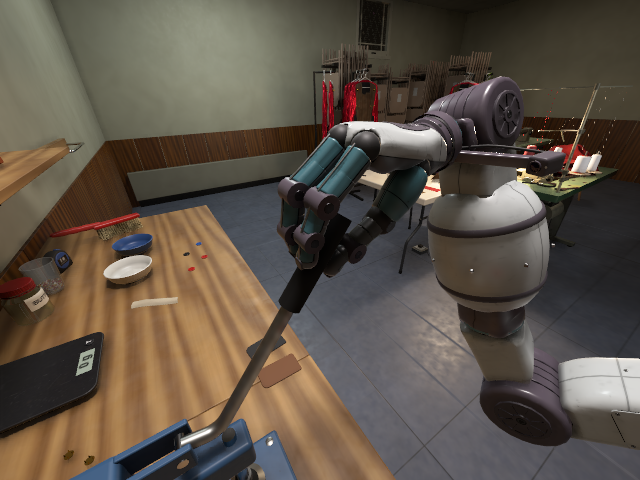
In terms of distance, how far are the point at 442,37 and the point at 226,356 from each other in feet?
24.29

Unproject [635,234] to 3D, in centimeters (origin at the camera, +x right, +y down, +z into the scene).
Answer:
(336.9, -5.9, 278.5)

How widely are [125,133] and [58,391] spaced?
403.3 cm

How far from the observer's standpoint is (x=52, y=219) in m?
1.16

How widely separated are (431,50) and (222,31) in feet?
14.45

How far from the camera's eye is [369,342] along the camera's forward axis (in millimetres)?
1637

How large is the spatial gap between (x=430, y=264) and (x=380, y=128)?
239.7 cm

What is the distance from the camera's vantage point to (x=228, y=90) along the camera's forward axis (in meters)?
3.90

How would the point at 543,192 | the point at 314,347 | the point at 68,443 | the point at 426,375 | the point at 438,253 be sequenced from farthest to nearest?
the point at 543,192 > the point at 314,347 > the point at 426,375 > the point at 68,443 > the point at 438,253

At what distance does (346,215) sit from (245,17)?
313.7 cm

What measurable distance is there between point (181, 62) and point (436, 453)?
4681mm

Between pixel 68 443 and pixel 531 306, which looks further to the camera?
pixel 531 306

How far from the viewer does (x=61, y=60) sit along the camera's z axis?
2369mm

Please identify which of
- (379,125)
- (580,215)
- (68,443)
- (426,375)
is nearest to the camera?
(379,125)

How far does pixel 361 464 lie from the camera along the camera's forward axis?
1.257 feet

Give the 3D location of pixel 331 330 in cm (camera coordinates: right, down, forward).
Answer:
(7.6, 60.0, 172.8)

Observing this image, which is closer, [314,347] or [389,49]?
[314,347]

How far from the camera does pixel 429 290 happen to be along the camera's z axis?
2060 mm

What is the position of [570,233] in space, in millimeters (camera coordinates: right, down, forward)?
(2725, -71, 2837)

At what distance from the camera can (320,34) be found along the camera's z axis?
4272 millimetres

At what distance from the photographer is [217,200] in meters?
4.03

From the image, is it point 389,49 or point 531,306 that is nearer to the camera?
point 531,306

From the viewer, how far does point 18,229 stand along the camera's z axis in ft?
2.99
